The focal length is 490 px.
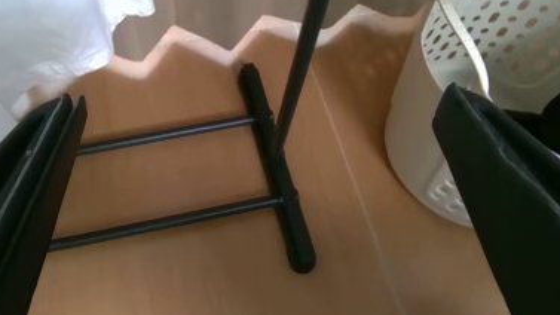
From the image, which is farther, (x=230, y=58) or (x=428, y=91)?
(x=230, y=58)

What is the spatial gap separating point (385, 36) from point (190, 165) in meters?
0.523

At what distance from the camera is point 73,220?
79.7 cm

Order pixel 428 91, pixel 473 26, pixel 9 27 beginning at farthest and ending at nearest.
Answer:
pixel 473 26, pixel 428 91, pixel 9 27

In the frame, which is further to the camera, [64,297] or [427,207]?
[427,207]

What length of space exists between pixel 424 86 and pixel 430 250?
304 millimetres

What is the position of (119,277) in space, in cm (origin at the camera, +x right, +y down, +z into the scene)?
(-25.9, 19.2, 77.1)

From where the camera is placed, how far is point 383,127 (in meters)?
0.969

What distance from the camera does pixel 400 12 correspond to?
106.6 centimetres

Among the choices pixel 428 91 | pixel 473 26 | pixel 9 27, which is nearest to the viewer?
pixel 9 27

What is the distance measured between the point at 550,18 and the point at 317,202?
504 millimetres

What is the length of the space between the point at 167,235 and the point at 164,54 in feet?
1.260

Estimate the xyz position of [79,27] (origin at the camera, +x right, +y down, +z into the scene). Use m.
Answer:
(-0.225, -0.146, 0.518)

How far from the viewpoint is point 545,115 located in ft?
2.723

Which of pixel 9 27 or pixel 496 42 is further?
pixel 496 42

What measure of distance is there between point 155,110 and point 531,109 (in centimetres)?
70.8

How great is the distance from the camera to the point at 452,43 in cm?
91.7

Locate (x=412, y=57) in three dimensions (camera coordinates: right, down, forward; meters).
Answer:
(0.191, -0.149, 0.736)

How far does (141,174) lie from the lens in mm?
850

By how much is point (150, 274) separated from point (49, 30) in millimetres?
434

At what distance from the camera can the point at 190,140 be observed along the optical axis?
0.894 metres

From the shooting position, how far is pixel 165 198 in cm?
83.6

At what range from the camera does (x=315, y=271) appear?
2.695 ft
